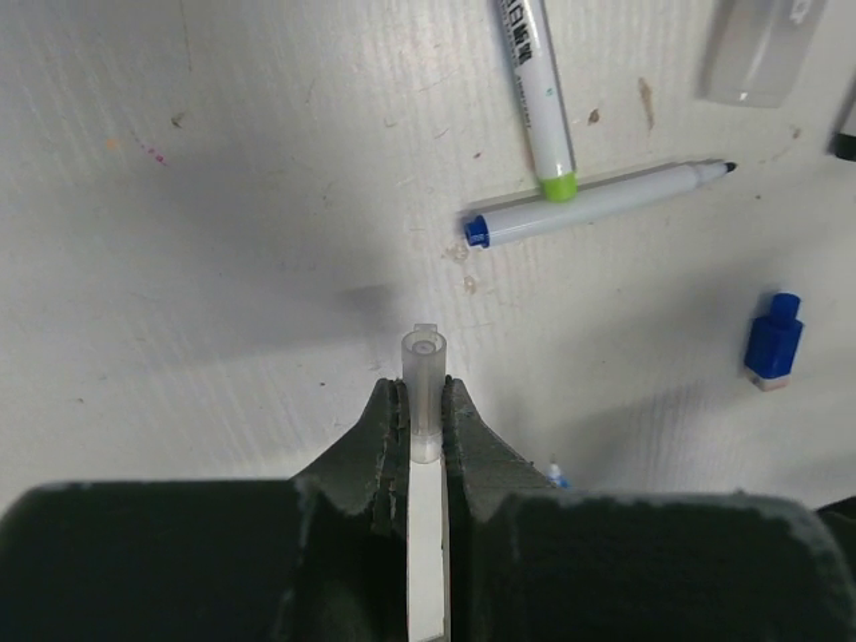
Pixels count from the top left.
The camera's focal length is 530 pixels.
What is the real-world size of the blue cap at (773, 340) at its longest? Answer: I make the blue cap at (773, 340) about 1.4 inches.
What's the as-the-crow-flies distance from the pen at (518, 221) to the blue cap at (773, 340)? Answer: I'd say 4.8 inches.
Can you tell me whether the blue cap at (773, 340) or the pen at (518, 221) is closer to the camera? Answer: The pen is closest.
